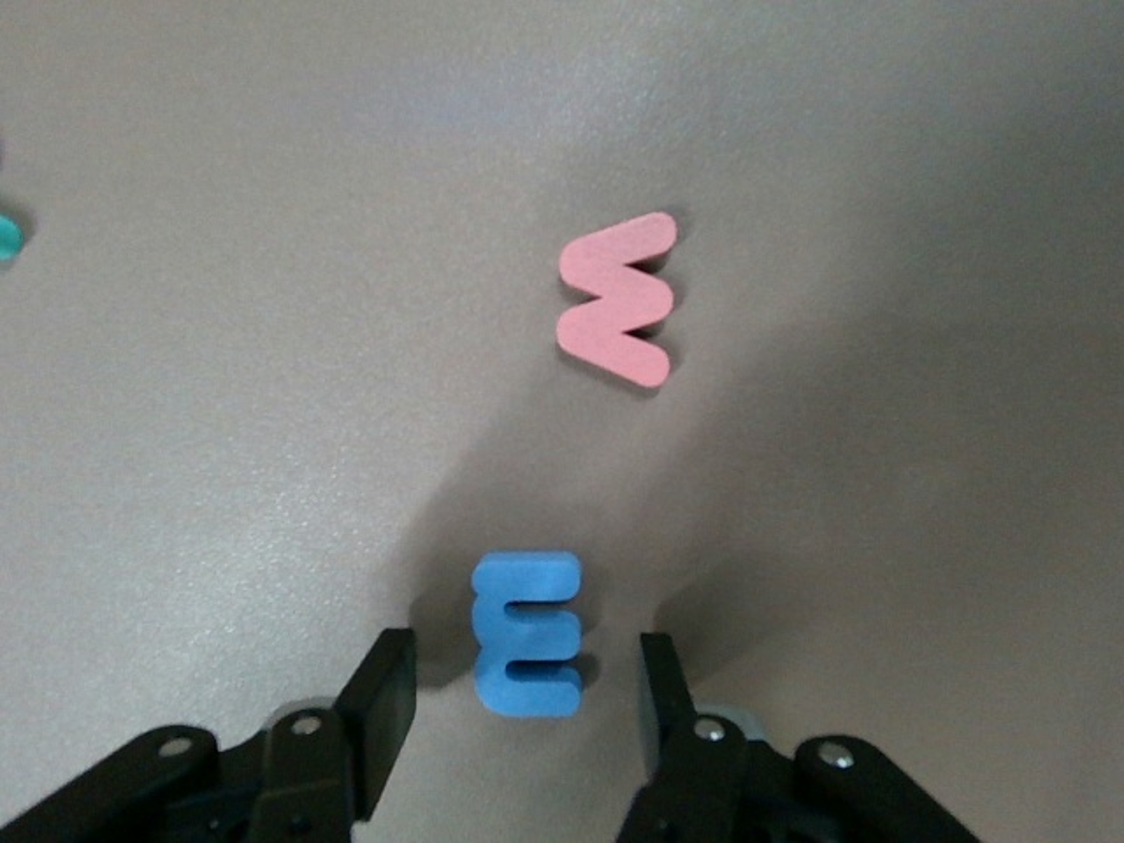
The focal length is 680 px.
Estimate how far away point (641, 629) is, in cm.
15.8
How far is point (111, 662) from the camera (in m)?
0.162
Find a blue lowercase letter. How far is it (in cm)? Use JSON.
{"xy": [527, 633], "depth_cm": 15.2}
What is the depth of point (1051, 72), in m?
0.142
